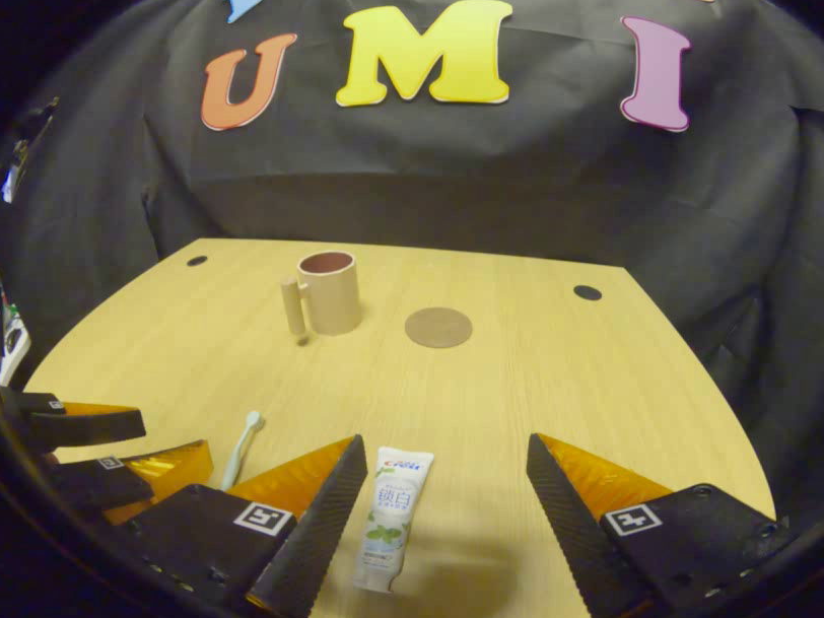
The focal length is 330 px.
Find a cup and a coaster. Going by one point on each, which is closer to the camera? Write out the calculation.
Cup: pixel (326, 286), depth ≈ 36.5 cm
Coaster: pixel (438, 327), depth ≈ 43.2 cm
Comparison: 36.5 < 43.2
Closer: cup
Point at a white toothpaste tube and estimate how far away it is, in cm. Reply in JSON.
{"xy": [403, 466], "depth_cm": 24.2}
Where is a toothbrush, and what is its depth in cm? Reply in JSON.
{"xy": [254, 423], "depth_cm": 25.4}
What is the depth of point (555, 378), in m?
0.358
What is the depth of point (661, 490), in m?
0.076
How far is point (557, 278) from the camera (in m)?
0.583
